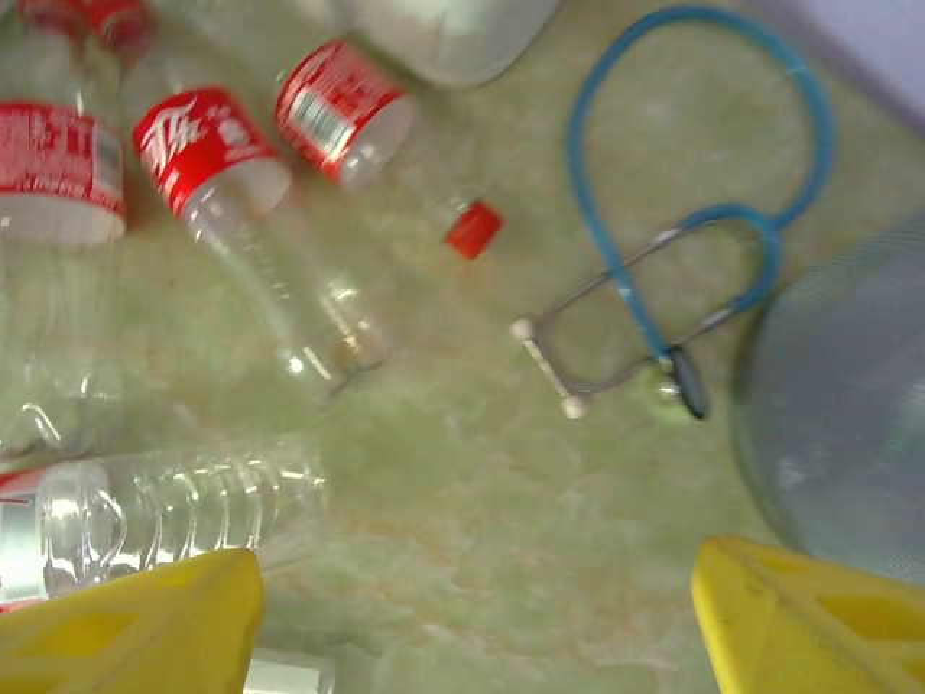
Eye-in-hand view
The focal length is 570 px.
[request] To reach the stethoscope, which way would the red-white label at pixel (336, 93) need to slide across the image, right or left?
[reply] Right
[request] Is the red-white label too wide to fit in the gripper, which opens to 1.2 in? Reply YES or NO.
[reply] YES
[request] In the image, to move the red-white label to the stethoscope, is the direction down or up?
[reply] Down
